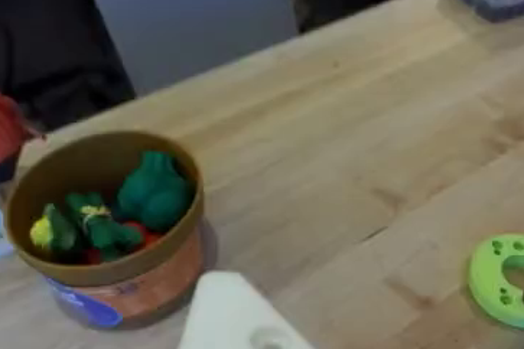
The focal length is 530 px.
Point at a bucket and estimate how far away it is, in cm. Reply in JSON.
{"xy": [121, 293], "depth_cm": 37.5}
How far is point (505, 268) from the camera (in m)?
0.469
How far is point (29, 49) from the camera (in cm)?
134.9
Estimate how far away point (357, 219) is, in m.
0.508
